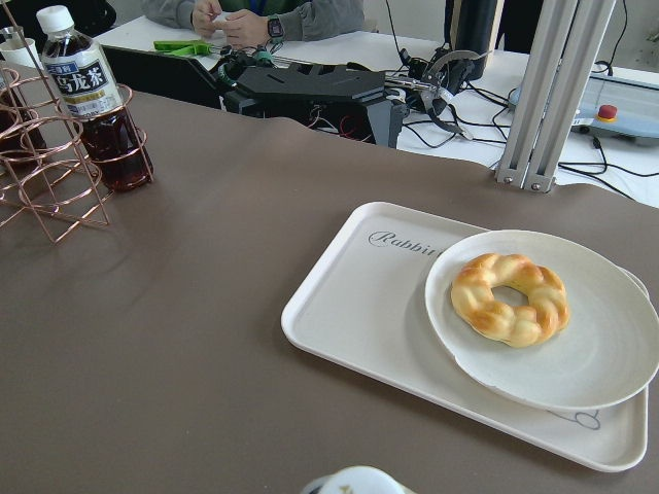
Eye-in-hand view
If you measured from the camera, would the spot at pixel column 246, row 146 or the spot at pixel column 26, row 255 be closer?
the spot at pixel column 26, row 255

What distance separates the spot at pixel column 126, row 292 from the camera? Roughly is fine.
49 cm

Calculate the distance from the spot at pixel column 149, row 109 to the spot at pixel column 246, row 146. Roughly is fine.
21 cm

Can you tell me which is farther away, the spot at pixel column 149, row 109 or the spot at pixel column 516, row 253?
the spot at pixel column 149, row 109

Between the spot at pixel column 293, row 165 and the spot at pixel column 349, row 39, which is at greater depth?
the spot at pixel column 349, row 39

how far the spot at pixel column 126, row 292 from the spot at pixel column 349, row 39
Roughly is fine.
102 cm

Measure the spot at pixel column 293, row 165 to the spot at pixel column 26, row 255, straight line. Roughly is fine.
33 cm

